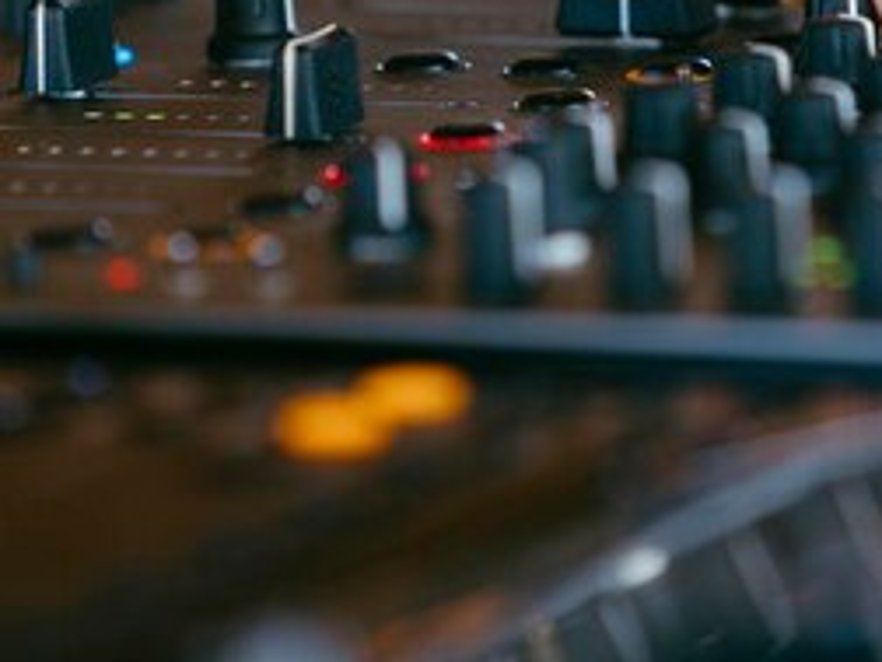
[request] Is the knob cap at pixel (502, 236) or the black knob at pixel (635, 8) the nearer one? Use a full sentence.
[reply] Depth-wise, of the knob cap at pixel (502, 236) and the black knob at pixel (635, 8), the nearer is the knob cap.
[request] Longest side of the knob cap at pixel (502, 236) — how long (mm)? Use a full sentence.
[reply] Tip to tip, the knob cap at pixel (502, 236) measures about 19 mm.
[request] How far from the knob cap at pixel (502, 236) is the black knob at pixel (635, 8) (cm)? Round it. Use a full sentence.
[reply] Taking depth into account, the black knob at pixel (635, 8) and the knob cap at pixel (502, 236) are 19 cm apart.
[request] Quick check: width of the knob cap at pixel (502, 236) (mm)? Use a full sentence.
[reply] The real width of the knob cap at pixel (502, 236) is roughly 10 mm.
